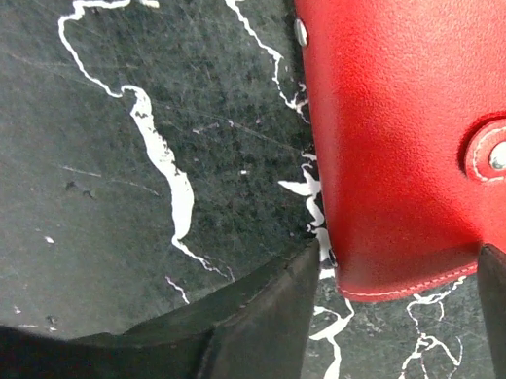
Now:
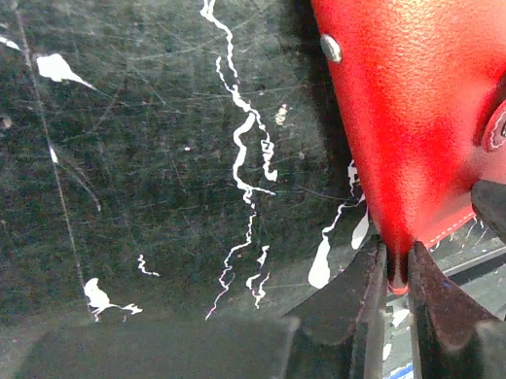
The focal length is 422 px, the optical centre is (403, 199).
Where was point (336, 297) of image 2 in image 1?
on the gripper
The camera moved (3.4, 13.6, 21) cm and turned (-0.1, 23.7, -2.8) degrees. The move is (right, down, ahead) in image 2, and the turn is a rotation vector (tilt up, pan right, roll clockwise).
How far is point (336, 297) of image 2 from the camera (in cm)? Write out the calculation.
In image 1: it moves with the camera, so can't triangulate
Depth by eye ~ 9.2 cm
